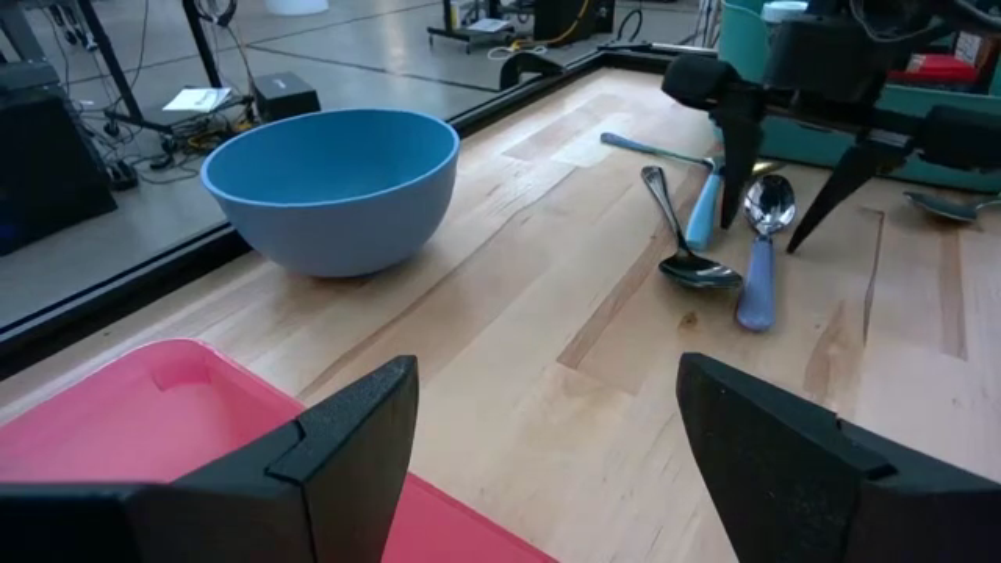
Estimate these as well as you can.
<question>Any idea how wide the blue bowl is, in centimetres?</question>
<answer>12.6</answer>
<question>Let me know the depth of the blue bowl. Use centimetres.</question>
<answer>37.3</answer>
